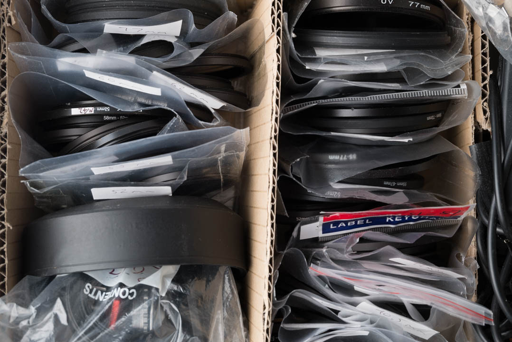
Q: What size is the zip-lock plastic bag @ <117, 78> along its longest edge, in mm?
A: 125 mm
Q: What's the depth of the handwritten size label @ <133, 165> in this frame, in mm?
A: 316 mm
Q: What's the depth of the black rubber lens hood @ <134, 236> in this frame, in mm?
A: 296 mm
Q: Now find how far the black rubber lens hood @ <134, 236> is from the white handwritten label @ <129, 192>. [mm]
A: 34 mm
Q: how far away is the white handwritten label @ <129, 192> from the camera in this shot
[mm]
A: 323 mm
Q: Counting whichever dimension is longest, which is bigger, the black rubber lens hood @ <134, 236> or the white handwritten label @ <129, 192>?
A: the black rubber lens hood
